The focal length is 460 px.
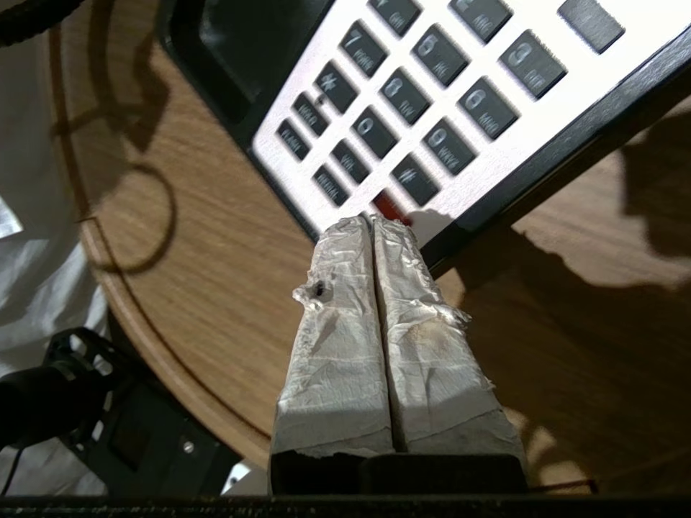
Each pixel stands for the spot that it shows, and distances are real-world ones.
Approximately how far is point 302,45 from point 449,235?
8.1 centimetres

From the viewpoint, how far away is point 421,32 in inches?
5.22

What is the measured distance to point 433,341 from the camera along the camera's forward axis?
8.8 cm

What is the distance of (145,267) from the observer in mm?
279

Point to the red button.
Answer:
(386, 206)

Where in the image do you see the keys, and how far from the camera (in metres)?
[412, 93], 0.138 metres

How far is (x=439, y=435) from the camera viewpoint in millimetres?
73

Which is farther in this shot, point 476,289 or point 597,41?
point 476,289

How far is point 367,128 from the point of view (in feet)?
0.490

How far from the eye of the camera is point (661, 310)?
148 mm

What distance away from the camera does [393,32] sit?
5.39 inches

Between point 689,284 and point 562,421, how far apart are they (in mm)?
65

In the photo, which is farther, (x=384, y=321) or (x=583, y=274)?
(x=583, y=274)

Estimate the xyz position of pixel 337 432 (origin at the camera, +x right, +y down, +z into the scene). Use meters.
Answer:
(-0.001, 0.027, 0.073)

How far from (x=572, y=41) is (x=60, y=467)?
89.5cm

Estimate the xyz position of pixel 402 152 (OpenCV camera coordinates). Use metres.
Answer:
(0.018, -0.033, 0.146)

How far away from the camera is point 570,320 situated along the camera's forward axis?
6.40 inches

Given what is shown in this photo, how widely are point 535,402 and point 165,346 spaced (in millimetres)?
217

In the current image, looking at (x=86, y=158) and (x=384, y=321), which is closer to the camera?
(x=384, y=321)
